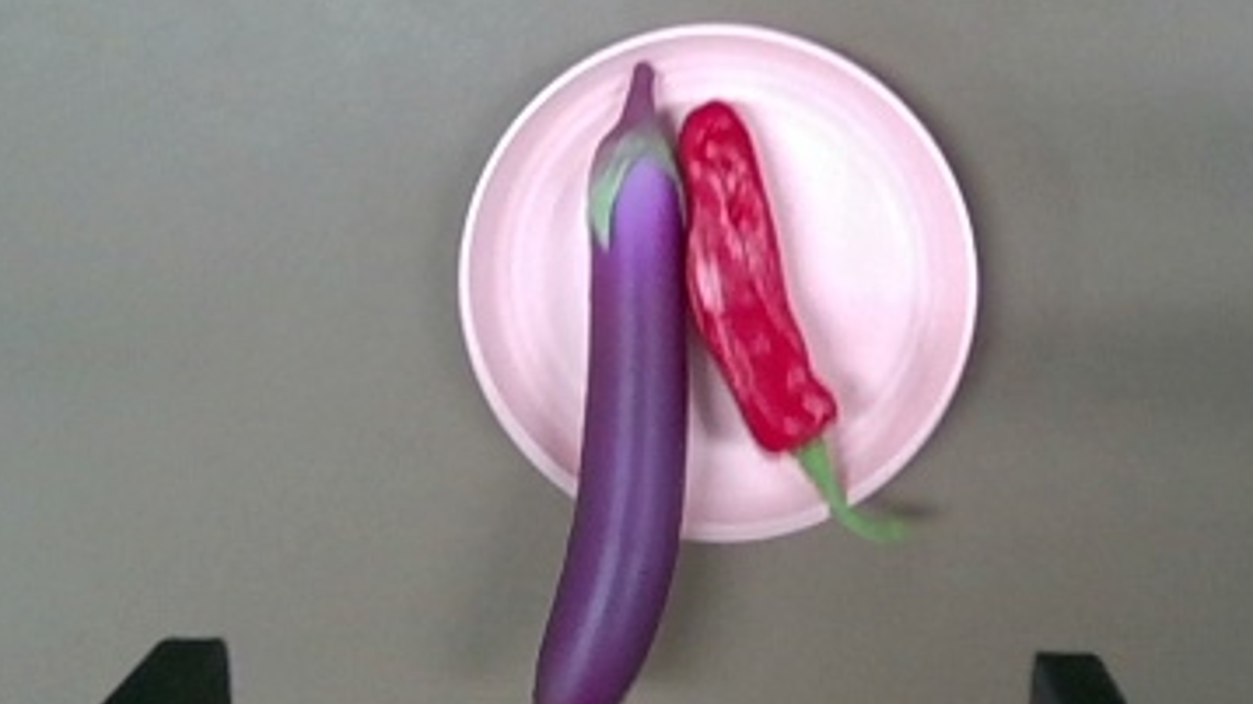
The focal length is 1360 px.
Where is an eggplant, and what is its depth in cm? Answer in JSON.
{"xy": [624, 534], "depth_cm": 48.9}
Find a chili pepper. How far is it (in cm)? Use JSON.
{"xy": [733, 264], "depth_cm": 50.4}
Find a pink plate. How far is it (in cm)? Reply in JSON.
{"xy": [883, 257], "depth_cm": 53.0}
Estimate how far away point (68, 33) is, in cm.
55.4
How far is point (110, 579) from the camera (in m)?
0.579
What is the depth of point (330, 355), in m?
0.561
